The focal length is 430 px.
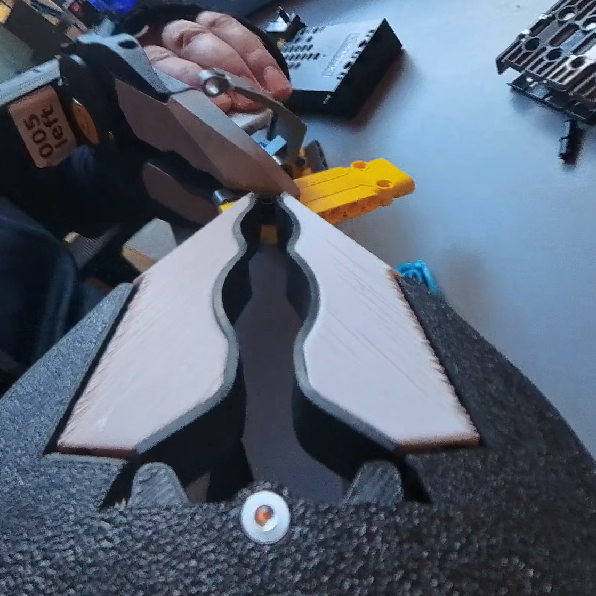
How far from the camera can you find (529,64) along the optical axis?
17.6 centimetres

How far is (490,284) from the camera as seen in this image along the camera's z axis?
0.17m

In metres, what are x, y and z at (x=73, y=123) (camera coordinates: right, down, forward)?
(-0.131, -0.102, 0.228)

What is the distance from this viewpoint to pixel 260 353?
23.4cm

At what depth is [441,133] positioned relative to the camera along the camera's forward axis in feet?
0.70

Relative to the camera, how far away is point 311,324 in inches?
3.43

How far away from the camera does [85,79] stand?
186mm

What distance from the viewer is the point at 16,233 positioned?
0.34m

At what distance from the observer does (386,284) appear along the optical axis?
98 millimetres

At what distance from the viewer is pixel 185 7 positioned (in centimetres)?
20.9

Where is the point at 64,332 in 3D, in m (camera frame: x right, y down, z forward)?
(-0.185, 0.023, 0.331)

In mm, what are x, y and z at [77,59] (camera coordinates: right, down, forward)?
(-106, -115, 184)

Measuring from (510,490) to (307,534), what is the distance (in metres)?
0.03
